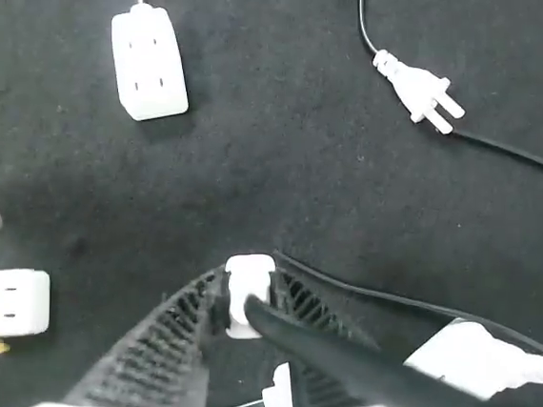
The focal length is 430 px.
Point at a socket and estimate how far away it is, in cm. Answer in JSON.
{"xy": [6, 303], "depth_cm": 19.7}
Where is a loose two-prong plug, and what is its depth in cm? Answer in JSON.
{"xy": [419, 91], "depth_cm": 21.1}
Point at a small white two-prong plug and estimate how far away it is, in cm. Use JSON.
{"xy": [249, 278], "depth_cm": 12.7}
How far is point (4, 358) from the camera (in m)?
0.212
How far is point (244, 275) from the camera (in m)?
0.128
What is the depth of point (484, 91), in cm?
22.1
